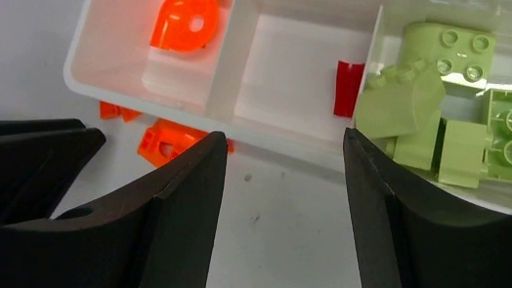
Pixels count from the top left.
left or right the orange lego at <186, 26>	left
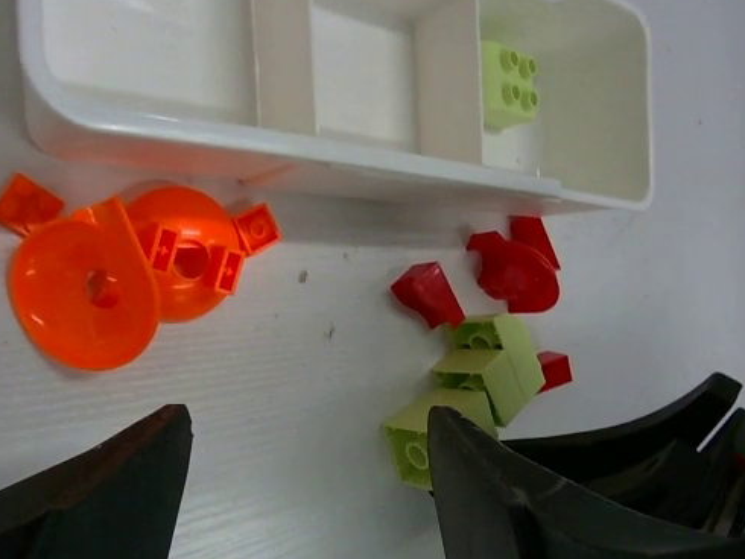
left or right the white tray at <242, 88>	left
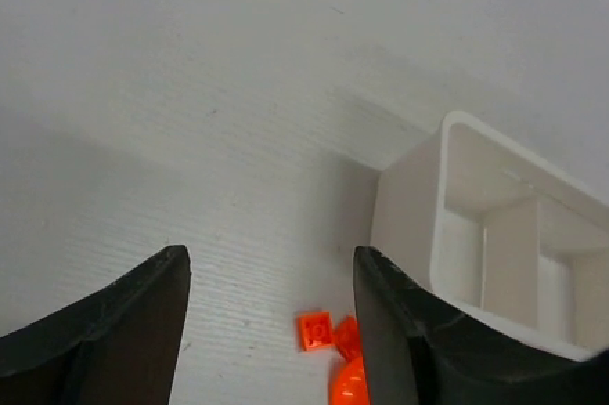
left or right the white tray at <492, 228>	right
